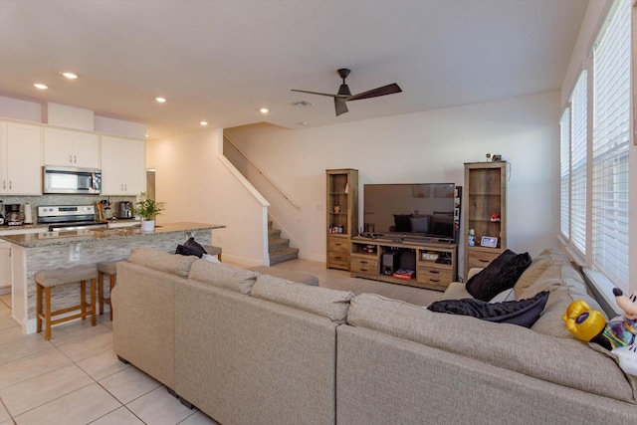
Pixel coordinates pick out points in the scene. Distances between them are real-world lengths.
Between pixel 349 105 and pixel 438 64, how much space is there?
164 cm

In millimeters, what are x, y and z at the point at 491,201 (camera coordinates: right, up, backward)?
(2425, 154, -4504)

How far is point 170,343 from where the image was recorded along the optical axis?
6.64 ft

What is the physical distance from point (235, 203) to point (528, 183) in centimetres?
477

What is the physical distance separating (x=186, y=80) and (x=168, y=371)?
3.08 metres

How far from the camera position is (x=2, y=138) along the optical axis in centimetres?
426

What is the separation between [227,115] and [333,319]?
15.5 ft

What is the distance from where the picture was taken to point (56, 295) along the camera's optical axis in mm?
3279

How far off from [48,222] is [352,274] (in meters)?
4.69

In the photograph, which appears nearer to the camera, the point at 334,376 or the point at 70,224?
the point at 334,376

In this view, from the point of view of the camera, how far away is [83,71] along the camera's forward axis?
3416 mm

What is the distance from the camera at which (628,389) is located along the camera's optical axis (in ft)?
2.79

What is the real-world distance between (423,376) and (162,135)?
7.37 meters

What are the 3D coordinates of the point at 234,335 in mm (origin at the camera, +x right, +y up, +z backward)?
(-438, -643, -1672)

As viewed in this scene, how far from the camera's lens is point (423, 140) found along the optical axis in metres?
5.13

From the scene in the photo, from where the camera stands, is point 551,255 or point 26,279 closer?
point 551,255

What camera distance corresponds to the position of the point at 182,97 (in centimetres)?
431

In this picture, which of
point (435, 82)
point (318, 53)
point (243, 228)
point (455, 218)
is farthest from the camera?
point (243, 228)

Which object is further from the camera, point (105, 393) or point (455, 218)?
point (455, 218)

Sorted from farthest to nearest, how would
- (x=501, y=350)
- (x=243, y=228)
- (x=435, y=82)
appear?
(x=243, y=228) → (x=435, y=82) → (x=501, y=350)

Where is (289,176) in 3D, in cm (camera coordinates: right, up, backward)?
(-62, 75, -672)

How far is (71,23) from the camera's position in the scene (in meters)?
2.50

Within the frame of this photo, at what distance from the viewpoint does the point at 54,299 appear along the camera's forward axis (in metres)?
3.26
